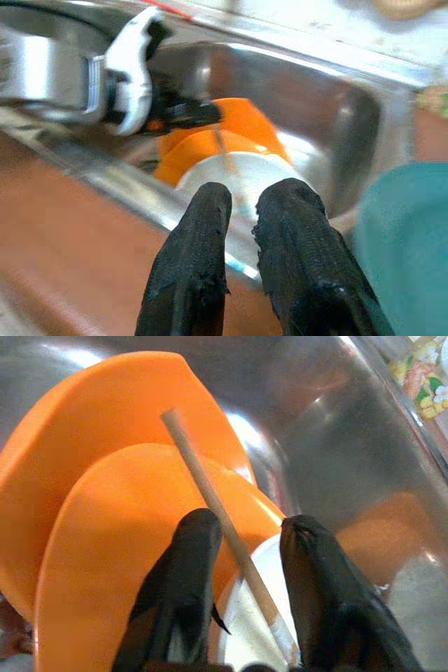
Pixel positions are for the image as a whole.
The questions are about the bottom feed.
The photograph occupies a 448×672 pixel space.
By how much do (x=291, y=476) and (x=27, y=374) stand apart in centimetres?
26.1

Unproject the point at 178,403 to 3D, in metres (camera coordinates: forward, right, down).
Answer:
(0.188, -0.033, -0.069)

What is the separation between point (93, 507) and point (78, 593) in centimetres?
4.5

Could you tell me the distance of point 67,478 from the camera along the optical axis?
143 mm

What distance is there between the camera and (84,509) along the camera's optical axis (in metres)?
0.147

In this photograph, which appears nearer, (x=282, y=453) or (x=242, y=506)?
(x=242, y=506)

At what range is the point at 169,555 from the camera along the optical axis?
73 millimetres

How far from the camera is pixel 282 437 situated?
0.324 m

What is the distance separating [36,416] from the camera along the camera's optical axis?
12.6cm

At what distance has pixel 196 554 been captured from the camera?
0.073 meters

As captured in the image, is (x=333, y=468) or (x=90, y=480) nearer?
(x=90, y=480)

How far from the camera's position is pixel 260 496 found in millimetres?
216

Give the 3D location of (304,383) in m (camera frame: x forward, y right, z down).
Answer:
(0.288, 0.080, -0.126)

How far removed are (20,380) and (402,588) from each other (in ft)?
1.082

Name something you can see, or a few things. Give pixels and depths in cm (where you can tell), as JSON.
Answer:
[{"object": "orange plates", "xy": [106, 496], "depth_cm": 15.7}, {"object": "slim wooden stick", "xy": [209, 504]}]

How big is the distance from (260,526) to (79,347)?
0.675 ft

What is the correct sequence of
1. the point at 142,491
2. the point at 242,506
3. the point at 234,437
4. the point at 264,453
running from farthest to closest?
the point at 264,453
the point at 234,437
the point at 242,506
the point at 142,491

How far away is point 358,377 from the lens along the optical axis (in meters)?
0.268
